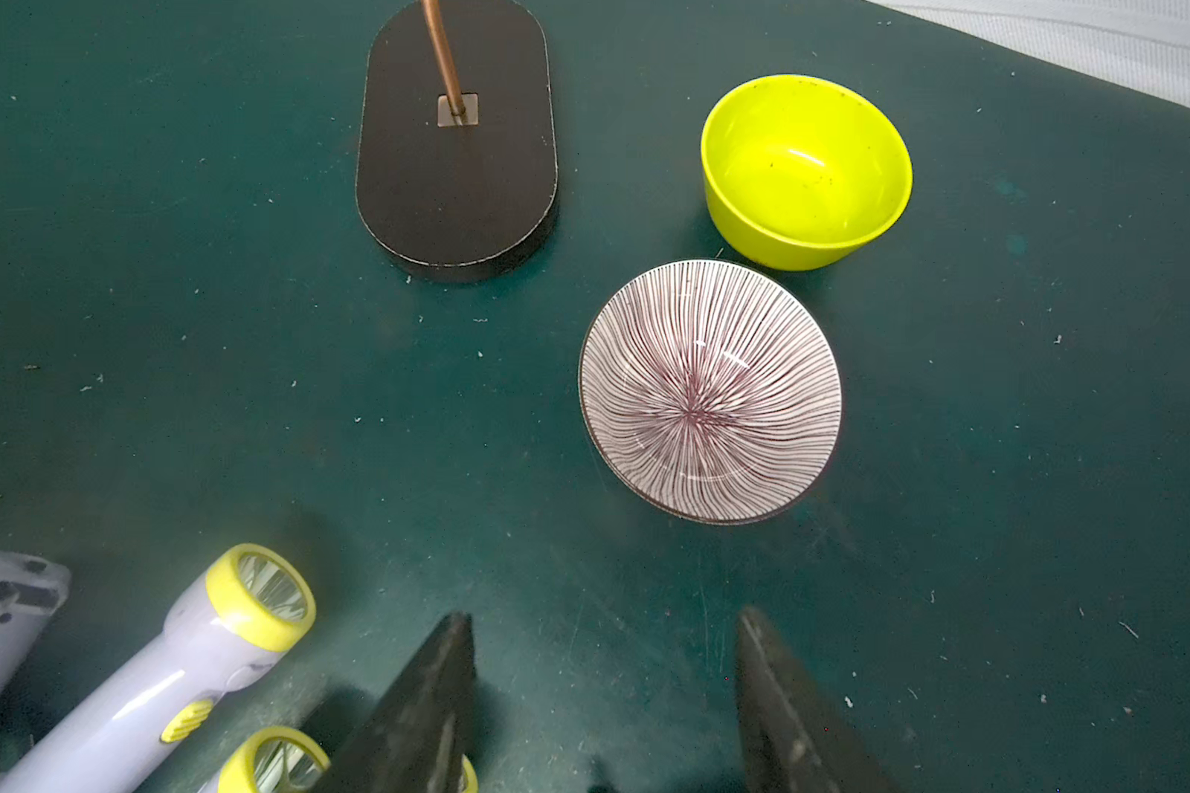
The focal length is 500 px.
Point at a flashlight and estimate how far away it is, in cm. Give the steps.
Pixel: (244, 612)
Endpoints: (112, 674), (177, 745)
Size in pixels = sqrt((177 - 112)^2 + (745 - 674)^2) = 96 px
Real size: about 3.6 cm
Depth = focal length * real size / size in pixels = 500 * 3.6 / 96 = 18.8 cm
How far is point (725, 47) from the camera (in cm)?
38.7
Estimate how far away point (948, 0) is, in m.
0.406
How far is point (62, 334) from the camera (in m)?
0.281
